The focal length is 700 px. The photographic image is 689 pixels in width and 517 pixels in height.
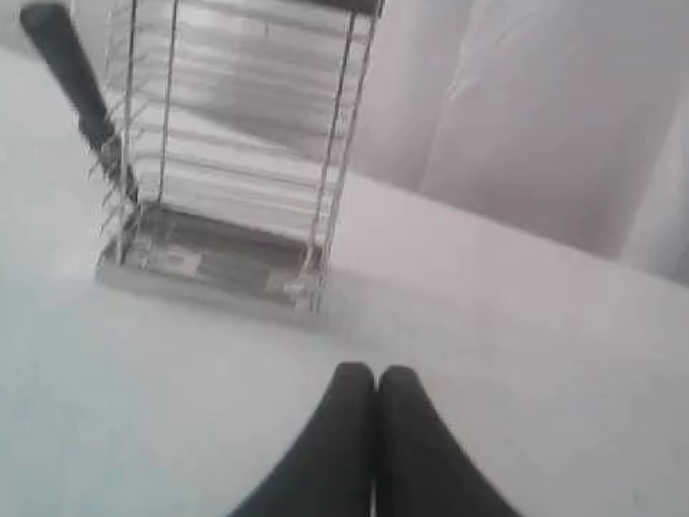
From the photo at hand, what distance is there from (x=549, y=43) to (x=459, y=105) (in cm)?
11.0

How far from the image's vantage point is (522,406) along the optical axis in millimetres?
435

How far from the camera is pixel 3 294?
17.40 inches

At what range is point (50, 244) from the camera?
49.9 centimetres

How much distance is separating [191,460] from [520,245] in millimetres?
399

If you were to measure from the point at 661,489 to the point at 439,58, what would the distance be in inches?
19.13

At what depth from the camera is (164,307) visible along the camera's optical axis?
460 mm

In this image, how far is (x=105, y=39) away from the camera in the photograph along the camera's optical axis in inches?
32.08

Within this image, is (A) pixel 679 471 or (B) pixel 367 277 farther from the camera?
(B) pixel 367 277

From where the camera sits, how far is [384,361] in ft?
1.477

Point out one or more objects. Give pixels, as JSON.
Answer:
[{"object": "silver wire holder", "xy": [229, 133]}]

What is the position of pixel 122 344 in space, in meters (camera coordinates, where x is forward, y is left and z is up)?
(0.419, 0.128, -0.049)

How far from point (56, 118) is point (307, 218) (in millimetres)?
284

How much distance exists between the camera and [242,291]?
48.7 centimetres

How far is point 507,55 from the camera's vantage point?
0.714m

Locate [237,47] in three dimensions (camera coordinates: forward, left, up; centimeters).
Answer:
(78.3, 11.9, 23.4)

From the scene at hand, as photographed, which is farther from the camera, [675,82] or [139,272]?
[675,82]

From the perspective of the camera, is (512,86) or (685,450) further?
(512,86)
